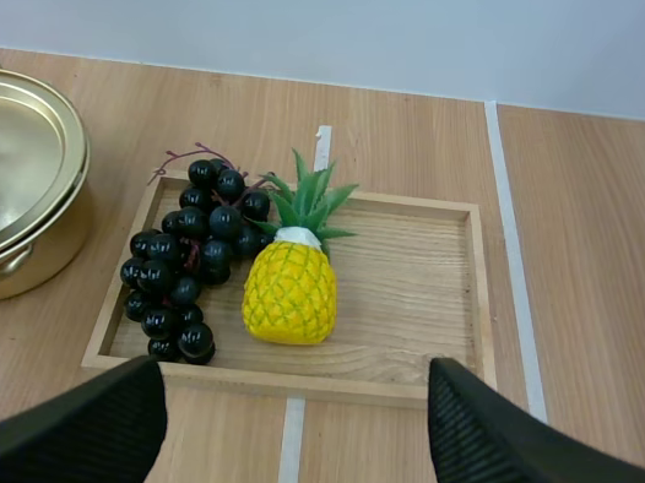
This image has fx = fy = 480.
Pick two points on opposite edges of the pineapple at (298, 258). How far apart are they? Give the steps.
True size: about 11.3 cm
Edges: (283, 342), (314, 172)
Size in the image = sqrt((314 - 283)^2 + (342 - 172)^2) = 173 px
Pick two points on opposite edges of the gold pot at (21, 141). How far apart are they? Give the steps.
True size: about 15.5 cm
Edges: (22, 75), (22, 291)
Size in the image = 291 - 75 = 216 px
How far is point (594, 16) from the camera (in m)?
0.401
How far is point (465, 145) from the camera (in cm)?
44.8
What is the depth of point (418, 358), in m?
0.327
